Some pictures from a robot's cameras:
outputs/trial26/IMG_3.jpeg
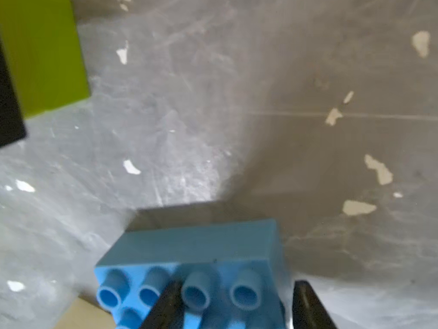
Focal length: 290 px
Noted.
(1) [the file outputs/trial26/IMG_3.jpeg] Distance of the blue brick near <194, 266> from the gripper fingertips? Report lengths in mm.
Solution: 18
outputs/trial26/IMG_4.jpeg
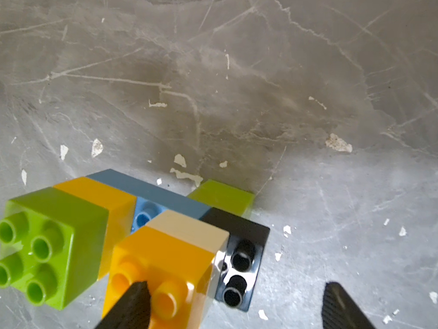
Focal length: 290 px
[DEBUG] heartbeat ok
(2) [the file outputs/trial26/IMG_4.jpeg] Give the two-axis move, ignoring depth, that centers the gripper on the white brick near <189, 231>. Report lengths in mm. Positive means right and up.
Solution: [-18, 3]
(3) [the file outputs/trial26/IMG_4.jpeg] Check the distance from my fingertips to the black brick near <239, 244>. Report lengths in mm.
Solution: 33
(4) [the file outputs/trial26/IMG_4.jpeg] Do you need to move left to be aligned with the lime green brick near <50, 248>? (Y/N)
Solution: Y.
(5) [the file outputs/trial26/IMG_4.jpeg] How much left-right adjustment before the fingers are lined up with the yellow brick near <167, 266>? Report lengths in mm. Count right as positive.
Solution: -22
